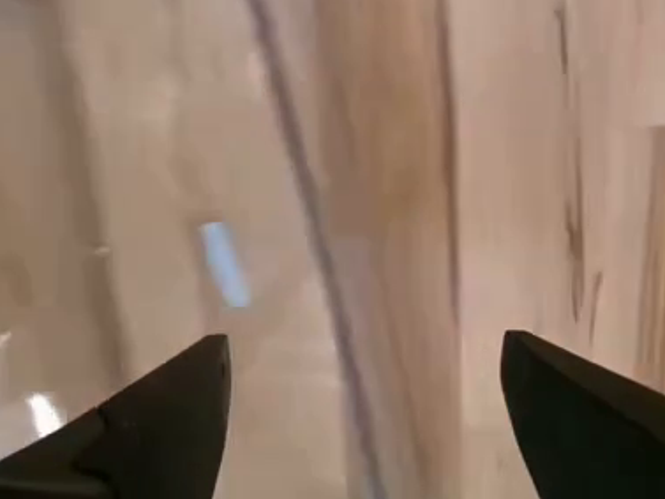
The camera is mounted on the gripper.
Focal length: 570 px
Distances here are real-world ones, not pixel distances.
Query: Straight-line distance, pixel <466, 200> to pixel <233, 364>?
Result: ~4.7 inches.
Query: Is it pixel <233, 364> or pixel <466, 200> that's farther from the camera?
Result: Pixel <233, 364>.
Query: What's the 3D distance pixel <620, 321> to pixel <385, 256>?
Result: ~3.5 inches.
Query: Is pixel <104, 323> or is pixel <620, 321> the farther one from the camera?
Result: Pixel <104, 323>.
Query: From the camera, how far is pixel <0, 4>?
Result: ~8.4 inches.
